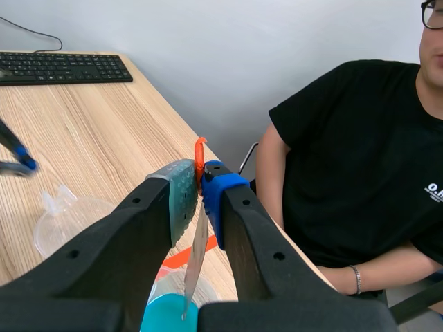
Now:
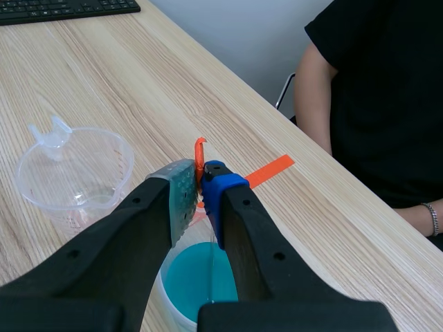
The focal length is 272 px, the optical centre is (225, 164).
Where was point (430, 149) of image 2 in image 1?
[355, 221]
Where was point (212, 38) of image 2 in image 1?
[190, 105]
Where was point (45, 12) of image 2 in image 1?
[50, 77]
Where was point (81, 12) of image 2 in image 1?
[81, 79]
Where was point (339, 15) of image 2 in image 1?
[292, 109]
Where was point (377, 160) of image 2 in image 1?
[317, 226]
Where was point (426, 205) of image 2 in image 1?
[353, 267]
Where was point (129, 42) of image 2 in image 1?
[121, 110]
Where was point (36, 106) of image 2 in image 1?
[37, 164]
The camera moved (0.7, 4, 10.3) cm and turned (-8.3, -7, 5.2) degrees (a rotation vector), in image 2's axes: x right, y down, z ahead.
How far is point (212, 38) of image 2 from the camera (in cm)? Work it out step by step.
Same point in image 1: (190, 105)
Lens distortion: small
Corrected for the turn = (190, 105) rotated by (8.3, 7, -5.2) degrees = (215, 65)
Shift in y = 65 − 38 = 27 px
Pixels from centre = 65 − 164 = -99 px
Depth = (focal length × move down − pixels from centre × move ahead) / shift = (272 × 4 − (-99) × 10.3) / 27 = (1088 − (-1019.7)) / 27 = 2107.7 / 27 = 78.1 cm
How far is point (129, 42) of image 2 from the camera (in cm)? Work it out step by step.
Same point in image 1: (121, 110)
Lens distortion: small
Corrected for the turn = (121, 110) rotated by (8.3, 7, -5.2) degrees = (148, 79)
Shift in y = 79 − 42 = 37 px
Pixels from centre = 79 − 164 = -85 px
Depth = (focal length × move down − pixels from centre × move ahead) / shift = (272 × 4 − (-85) × 10.3) / 37 = (1088 − (-875.5)) / 37 = 1963.5 / 37 = 53.1 cm
